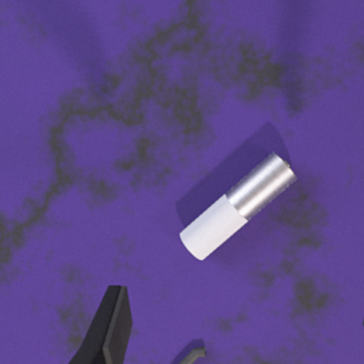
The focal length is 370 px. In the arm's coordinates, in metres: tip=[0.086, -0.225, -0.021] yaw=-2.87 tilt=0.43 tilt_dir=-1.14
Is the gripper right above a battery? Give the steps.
Battery: at (238, 205)
Going straight down, the gripper lands at: (246, 249)
Offset right in the image ≈ -0.004 m
Offset up in the image ≈ 0.026 m
Image right, in the arm's axes = (cos(yaw), sin(yaw)) = (cos(-2.87), sin(-2.87)) = (-0.963, -0.268)
Image up, in the arm's axes = (-sin(yaw), cos(yaw)) = (0.268, -0.963)
Move = offset right × image right + offset up × image up = -0.004 × (-0.963, -0.268) + 0.026 × (0.268, -0.963) = (0.011, -0.024) m
Target = tip + move = (0.086, -0.225) + (0.011, -0.024) = (0.097, -0.249) m
Length of the move = √(0.011² + (-0.024)²) = 0.026 m
Lined up (within 0.02 m)? 0.026 ≥ 0.02, so no
